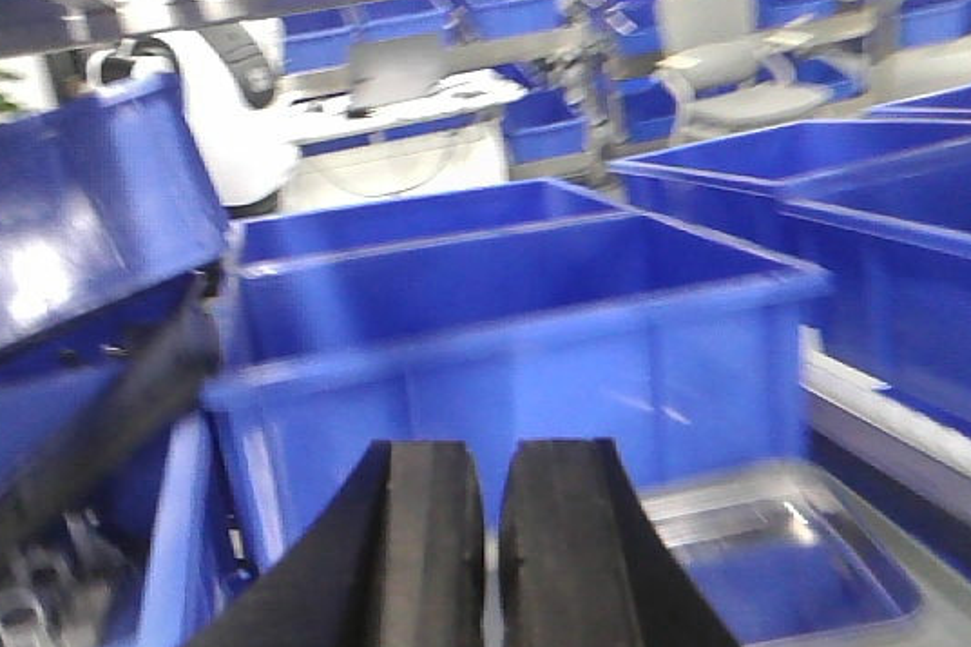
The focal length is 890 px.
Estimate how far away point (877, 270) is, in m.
0.805
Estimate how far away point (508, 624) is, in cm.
8.7
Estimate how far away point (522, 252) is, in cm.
101.4
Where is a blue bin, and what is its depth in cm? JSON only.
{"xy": [636, 330], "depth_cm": 69.5}
